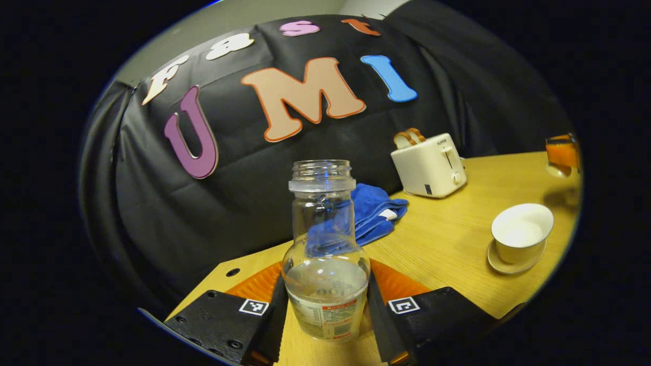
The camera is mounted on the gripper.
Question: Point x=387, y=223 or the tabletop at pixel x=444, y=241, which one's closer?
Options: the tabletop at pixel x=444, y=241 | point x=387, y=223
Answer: the tabletop at pixel x=444, y=241

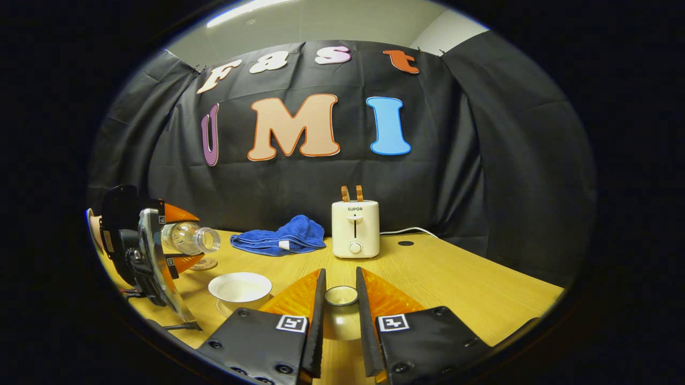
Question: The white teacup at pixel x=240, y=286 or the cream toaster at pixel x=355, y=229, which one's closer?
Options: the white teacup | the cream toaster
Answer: the white teacup

